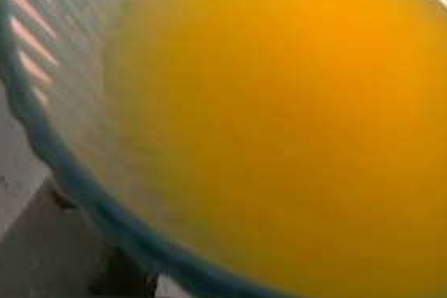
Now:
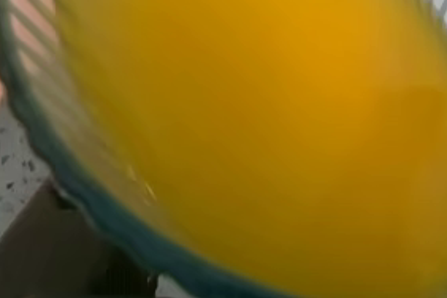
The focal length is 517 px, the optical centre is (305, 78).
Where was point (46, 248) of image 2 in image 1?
on the gripper
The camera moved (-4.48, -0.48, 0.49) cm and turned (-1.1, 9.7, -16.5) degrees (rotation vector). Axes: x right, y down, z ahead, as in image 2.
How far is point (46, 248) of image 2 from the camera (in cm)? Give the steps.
Same point in image 1: it moves with the camera, so can't triangulate
Estimated depth ≈ 7.3 cm
